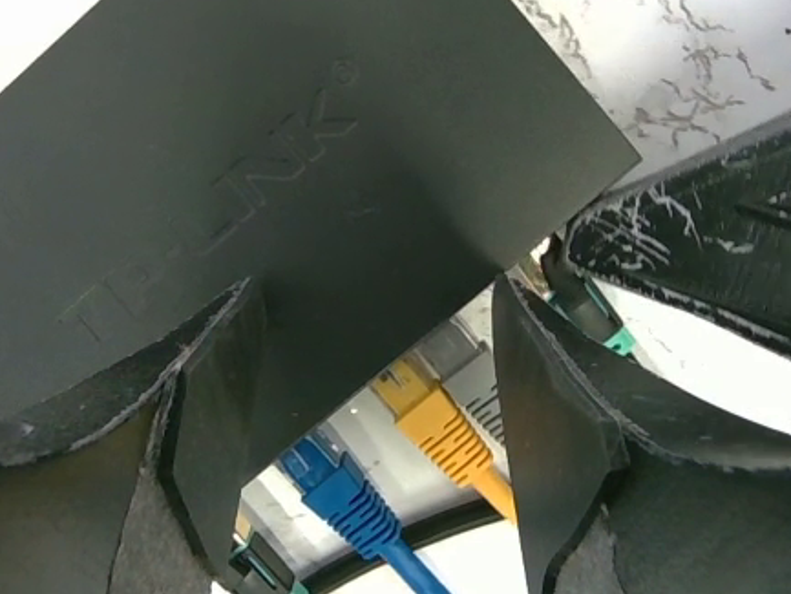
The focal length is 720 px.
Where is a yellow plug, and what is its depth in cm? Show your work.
Location: (428, 413)
Endpoints: (433, 460), (472, 426)
Size in pixels = sqrt((472 - 433)**2 + (460 - 426)**2) = 52 px
True size ~ 1.2 cm
Distance from the camera = focal length * true size / size in pixels = 720 * 1.2 / 52 = 16.6 cm
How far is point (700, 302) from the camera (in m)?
0.135
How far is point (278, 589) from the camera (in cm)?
17.4
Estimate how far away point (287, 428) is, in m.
0.153
